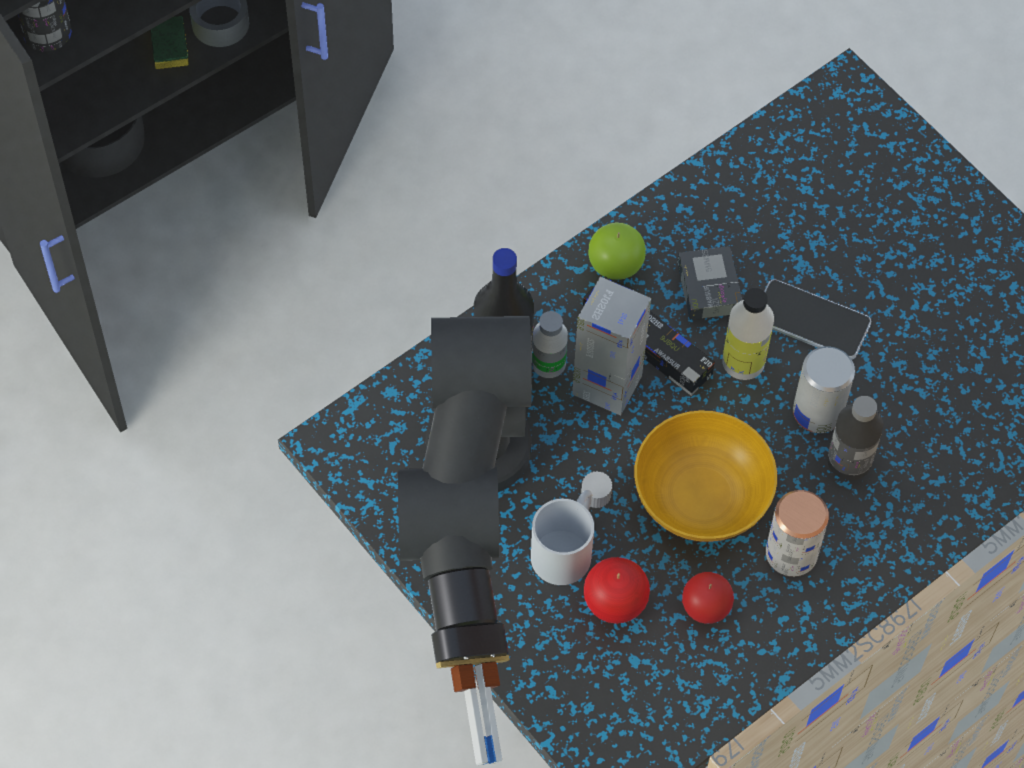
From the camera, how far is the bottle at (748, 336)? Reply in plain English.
I'd estimate 3.25 metres.
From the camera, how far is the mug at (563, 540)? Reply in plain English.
I'd estimate 3.23 metres.
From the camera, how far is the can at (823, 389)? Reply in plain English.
I'd estimate 3.21 metres.
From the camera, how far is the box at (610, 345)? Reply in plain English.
I'd estimate 3.18 metres.
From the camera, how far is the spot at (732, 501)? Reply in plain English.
I'd estimate 3.26 metres.
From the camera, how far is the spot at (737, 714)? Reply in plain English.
I'd estimate 3.13 metres.
